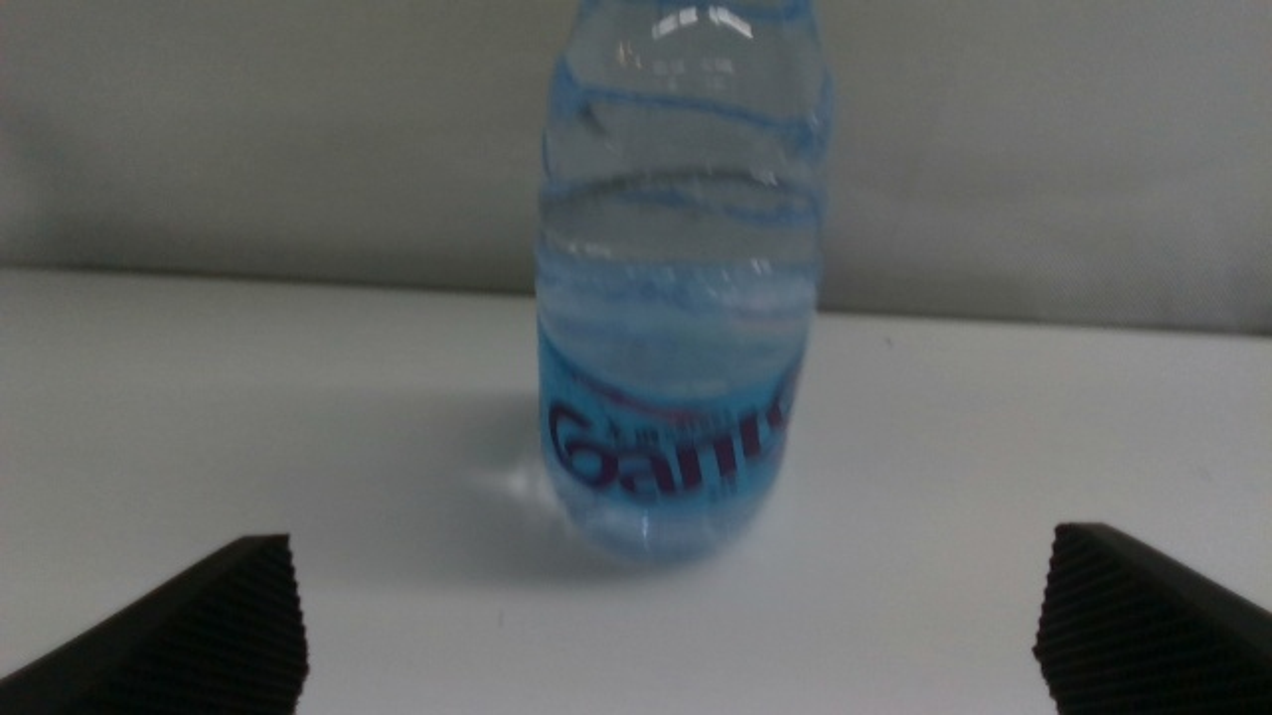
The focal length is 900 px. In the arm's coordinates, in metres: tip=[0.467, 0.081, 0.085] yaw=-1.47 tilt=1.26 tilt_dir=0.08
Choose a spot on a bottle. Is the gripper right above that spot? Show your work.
Bottle: pixel (676, 298)
Spot straight below the gripper: below the image
Error right in the image ~ 0.003 m
Error up in the image ~ 0.075 m
Image right, in the arm's axes = (cos(yaw), sin(yaw)) = (cos(-1.47), sin(-1.47)) = (0.101, -0.995)
Image up, in the arm's axes = (-sin(yaw), cos(yaw)) = (0.995, 0.101)
Move = error right * image right + error up * image up = 0.003 * (0.101, -0.995) + 0.075 * (0.995, 0.101) = (0.075, 0.005) m
Goal = tip + move = (0.467, 0.081) + (0.075, 0.005) = (0.542, 0.086) m
Distance to move = sqrt(0.075**2 + 0.005**2) = 0.075 m
Lined up (within 0.02 m)? 0.075 >= 0.02, so no
